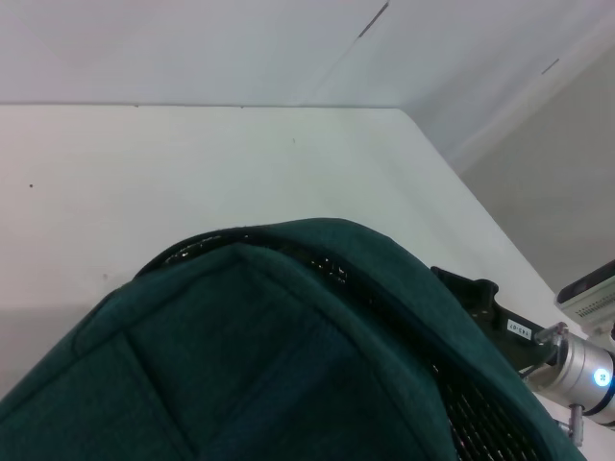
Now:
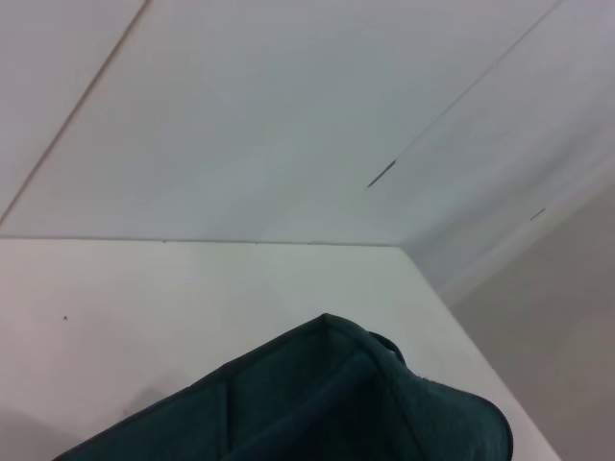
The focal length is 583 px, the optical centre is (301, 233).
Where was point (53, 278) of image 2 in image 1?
[14, 145]
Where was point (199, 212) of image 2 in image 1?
[170, 71]
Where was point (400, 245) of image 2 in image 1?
[401, 107]
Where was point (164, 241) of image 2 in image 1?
[137, 106]
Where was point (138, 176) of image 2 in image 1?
[90, 26]
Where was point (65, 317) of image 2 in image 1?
[32, 184]
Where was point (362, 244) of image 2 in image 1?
[359, 107]
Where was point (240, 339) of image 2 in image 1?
[227, 205]
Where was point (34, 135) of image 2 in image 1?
out of view
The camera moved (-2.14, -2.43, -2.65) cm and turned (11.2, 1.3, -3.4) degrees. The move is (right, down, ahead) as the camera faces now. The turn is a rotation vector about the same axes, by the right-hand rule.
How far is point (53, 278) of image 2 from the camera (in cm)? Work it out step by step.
Match in image 1: (14, 145)
Lens distortion: small
Without the rotation = (14, 145) rotated by (-11.2, -1.3, 3.4) degrees = (4, 242)
Shift in x = 4 - 53 = -49 px
Pixels from centre = 4 - 301 = -297 px
Depth = (focal length · move right - pixels from centre · move ahead) / shift = (583 · (-2.14) - (-297) · (-2.65)) / (-49) = (-1247.62 - 787.05) / (-49) = -2034.67 / (-49) = 41.5 cm
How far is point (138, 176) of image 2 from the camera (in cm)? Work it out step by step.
Match in image 1: (90, 26)
Lens distortion: small
Without the rotation = (90, 26) rotated by (-11.2, -1.3, 3.4) degrees = (95, 134)
Shift in x = 95 - 138 = -43 px
Pixels from centre = 95 - 301 = -206 px
Depth = (focal length · move right - pixels from centre · move ahead) / shift = (583 · (-2.14) - (-206) · (-2.65)) / (-43) = (-1247.62 - 545.9) / (-43) = -1793.52 / (-43) = 41.7 cm
